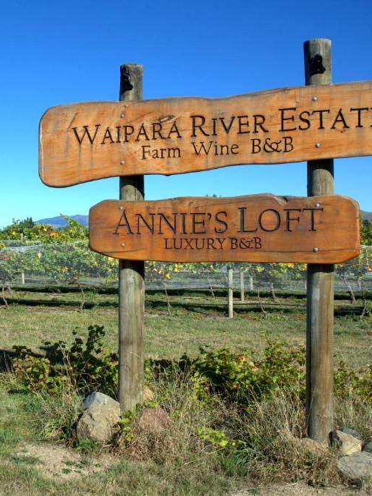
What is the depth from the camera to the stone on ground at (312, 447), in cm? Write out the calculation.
Edge pixels: (300, 441), (327, 452)
Physical span across the line of sight ~ 20.2 cm
Apparent span = sqrt((327 - 300)**2 + (452 - 441)**2) = 29 px
Focal length ~ 570 px
Distance = focal length * physical span / apparent span = 570 * 20.2 / 29 = 397.0 cm
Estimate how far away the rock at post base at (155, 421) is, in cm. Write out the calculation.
Edge pixels: (137, 420), (169, 420)
Physical span across the line of sight ~ 24.6 cm
Apparent span = 169 - 137 = 32 px
Distance = focal length * physical span / apparent span = 570 * 24.6 / 32 = 438.2 cm
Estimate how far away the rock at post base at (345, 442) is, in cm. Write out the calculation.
Edge pixels: (332, 442), (362, 442)
Physical span across the line of sight ~ 21.3 cm
Apparent span = 362 - 332 = 30 px
Distance = focal length * physical span / apparent span = 570 * 21.3 / 30 = 404.7 cm
